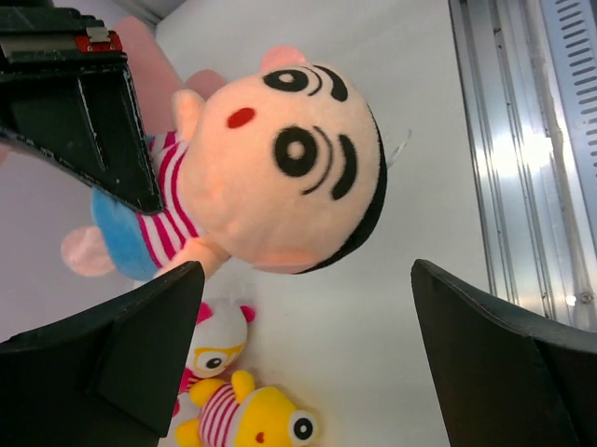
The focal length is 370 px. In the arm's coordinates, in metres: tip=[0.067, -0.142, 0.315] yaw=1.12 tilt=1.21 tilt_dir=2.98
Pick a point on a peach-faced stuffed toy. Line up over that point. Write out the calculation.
Peach-faced stuffed toy: pixel (270, 167)
Where the gripper would land: (483, 296)
Gap right in the image: about -0.009 m
Gap up in the image: about 0.043 m
Image right, in the arm's axes = (cos(yaw), sin(yaw)) = (cos(1.12), sin(1.12)) = (0.436, 0.900)
Image up, in the arm's axes = (-sin(yaw), cos(yaw)) = (-0.900, 0.436)
Move = gap right * image right + gap up * image up = -0.009 * (0.436, 0.900) + 0.043 * (-0.900, 0.436) = (-0.043, 0.011) m
New position = tip + move = (0.067, -0.142) + (-0.043, 0.011) = (0.024, -0.131) m
Distance to move = sqrt((-0.043)^2 + 0.011^2) = 0.044 m
Lined up before the move (within 0.02 m)? 0.044 >= 0.02, so no
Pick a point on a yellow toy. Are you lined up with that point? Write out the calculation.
Yellow toy: pixel (243, 414)
Where the gripper would land: (483, 296)
Gap right in the image: about -0.272 m
Gap up in the image: about -0.141 m
Image right, in the arm's axes = (cos(yaw), sin(yaw)) = (cos(1.12), sin(1.12)) = (0.436, 0.900)
Image up, in the arm's axes = (-sin(yaw), cos(yaw)) = (-0.900, 0.436)
Move = gap right * image right + gap up * image up = -0.272 * (0.436, 0.900) + (-0.141) * (-0.900, 0.436) = (0.008, -0.306) m
New position = tip + move = (0.067, -0.142) + (0.008, -0.306) = (0.075, -0.448) m
Distance to move = sqrt(0.008^2 + (-0.306)^2) = 0.306 m
Lined up (within 0.02 m)? 0.306 >= 0.02, so no
